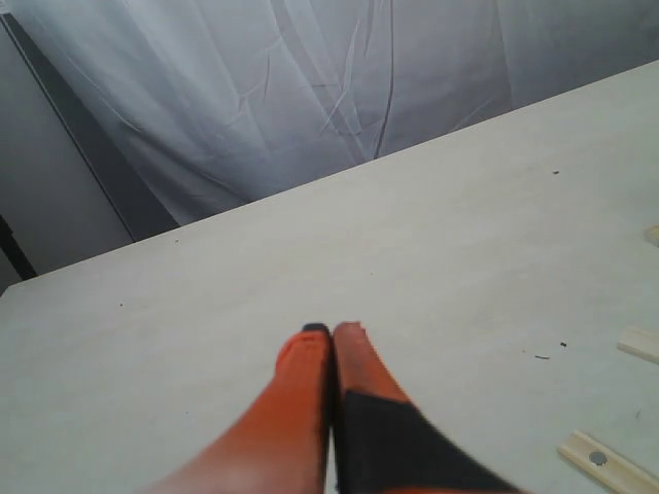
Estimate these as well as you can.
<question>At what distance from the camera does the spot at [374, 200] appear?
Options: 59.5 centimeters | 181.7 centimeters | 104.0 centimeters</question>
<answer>59.5 centimeters</answer>
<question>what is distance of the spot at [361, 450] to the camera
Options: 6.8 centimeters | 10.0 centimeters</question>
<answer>6.8 centimeters</answer>
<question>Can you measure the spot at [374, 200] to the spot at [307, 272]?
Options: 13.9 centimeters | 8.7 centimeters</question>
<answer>13.9 centimeters</answer>
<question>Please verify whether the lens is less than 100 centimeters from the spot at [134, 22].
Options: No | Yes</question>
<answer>Yes</answer>
